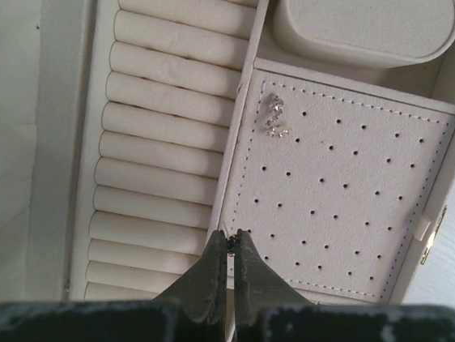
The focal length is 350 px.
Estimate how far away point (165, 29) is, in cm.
15.1
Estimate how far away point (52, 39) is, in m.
0.14
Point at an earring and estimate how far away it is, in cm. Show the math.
Pixel: (278, 130)
Edge pixels: (269, 97), (280, 137)
Apparent size = sqrt((280 - 269)**2 + (137 - 97)**2) = 41 px
Physical size ~ 1.8 cm
Distance from the camera = focal length * physical size / apparent size = 350 * 1.8 / 41 = 15.4 cm
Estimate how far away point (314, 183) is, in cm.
16.7
